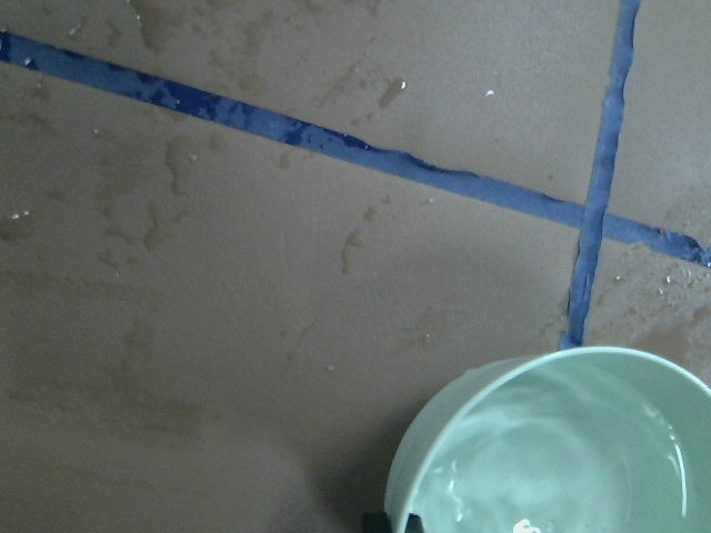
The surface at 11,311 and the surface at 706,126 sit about 28.1 centimeters from each other.
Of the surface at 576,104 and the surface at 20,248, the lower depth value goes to the surface at 20,248.
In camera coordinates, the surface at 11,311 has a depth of 16.9 centimeters.
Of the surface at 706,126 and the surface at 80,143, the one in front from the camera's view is the surface at 80,143.
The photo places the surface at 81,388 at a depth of 17.2 centimeters.
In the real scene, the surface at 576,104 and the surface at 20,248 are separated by 21.4 centimeters, point to point.
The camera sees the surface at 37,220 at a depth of 17.2 centimeters.
